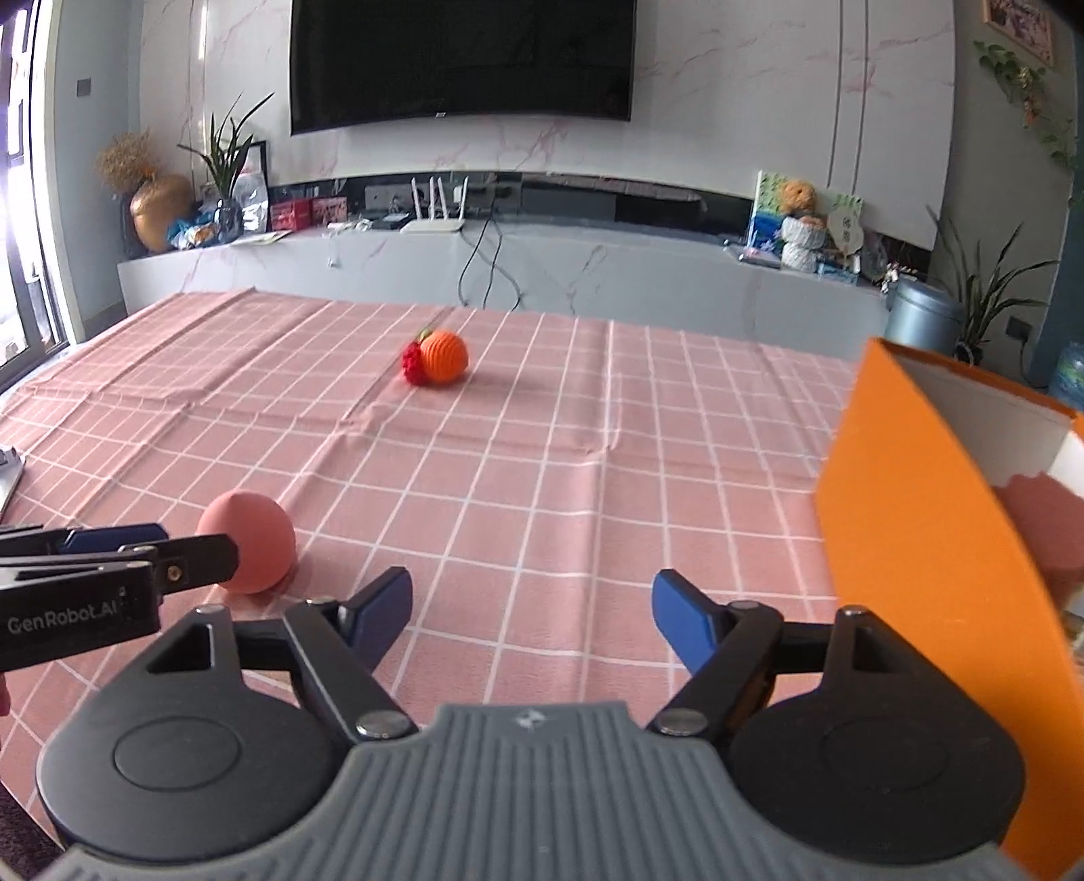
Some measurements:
How far apart, point to point, are the small orange crocheted fruit at (446, 359) and the orange-rimmed box at (923, 545)?
=> Roughly 343 millimetres
The small orange crocheted fruit at (446, 359) — how wide is it in reality?
=> Roughly 36 millimetres
Can you see whether the pink checked cloth or the orange-rimmed box is farther from the camera?
=> The pink checked cloth
